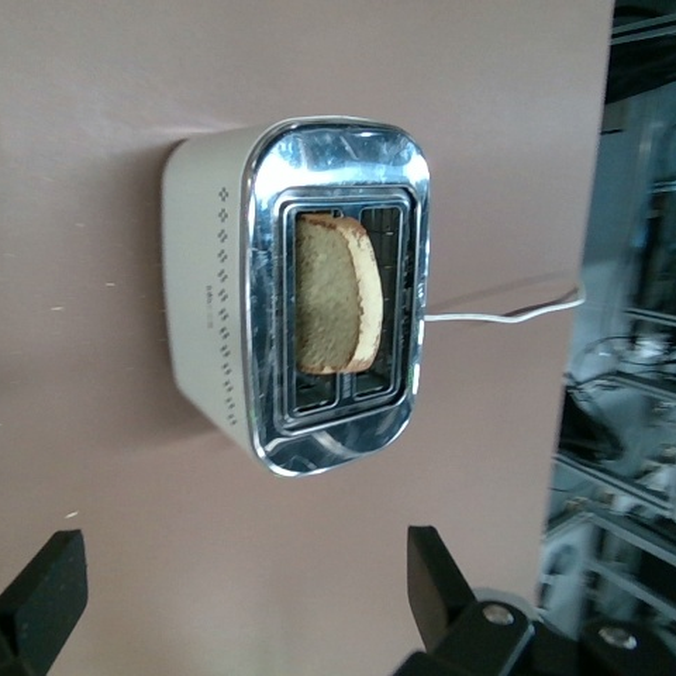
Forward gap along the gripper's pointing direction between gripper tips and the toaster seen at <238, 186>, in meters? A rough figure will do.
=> About 0.18 m along the axis.
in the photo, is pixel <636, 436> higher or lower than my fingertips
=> Pixel <636, 436> is higher in the photo.
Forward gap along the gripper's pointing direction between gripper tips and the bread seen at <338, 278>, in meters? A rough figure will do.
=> About 0.19 m along the axis.
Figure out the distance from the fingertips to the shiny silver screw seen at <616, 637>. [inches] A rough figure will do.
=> About 4 in.
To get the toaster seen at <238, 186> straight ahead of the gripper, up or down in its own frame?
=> Move up.
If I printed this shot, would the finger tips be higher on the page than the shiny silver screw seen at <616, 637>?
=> Yes.
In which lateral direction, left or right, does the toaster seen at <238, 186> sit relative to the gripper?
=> For the toaster seen at <238, 186>, it's left.
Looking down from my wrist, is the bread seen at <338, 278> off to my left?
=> No.
